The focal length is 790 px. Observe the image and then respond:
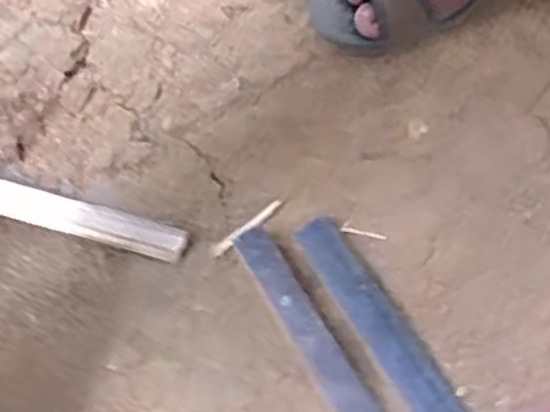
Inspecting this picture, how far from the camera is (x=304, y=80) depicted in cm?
65.5

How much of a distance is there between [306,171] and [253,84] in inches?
3.65

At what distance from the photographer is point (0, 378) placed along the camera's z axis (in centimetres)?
54.4

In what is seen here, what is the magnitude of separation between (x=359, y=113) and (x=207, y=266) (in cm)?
17.7

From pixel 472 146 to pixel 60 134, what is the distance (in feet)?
1.060

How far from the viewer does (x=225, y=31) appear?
0.682 metres

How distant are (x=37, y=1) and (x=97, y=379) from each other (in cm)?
35.4

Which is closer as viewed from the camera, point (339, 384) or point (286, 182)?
point (339, 384)

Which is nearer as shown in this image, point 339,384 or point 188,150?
point 339,384

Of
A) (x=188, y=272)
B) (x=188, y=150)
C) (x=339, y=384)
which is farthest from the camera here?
(x=188, y=150)

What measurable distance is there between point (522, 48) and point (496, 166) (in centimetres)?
11.5

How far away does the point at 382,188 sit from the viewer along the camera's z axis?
604 mm

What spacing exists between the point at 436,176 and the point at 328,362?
6.81 inches

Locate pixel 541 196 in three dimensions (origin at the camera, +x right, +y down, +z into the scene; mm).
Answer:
(198, -6, 589)

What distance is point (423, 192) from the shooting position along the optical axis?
59.9 centimetres

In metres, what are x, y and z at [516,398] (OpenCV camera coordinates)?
(0.161, 0.129, 0.516)

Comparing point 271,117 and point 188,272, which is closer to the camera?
point 188,272

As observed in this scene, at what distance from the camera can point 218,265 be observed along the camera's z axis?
0.573 metres

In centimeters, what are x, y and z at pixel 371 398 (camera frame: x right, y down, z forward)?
(6.5, 12.8, 51.4)

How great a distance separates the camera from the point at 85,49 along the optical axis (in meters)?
0.678

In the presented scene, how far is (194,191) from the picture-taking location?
1.998 feet

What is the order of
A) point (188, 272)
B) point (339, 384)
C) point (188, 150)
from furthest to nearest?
point (188, 150) → point (188, 272) → point (339, 384)

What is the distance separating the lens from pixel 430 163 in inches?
23.91
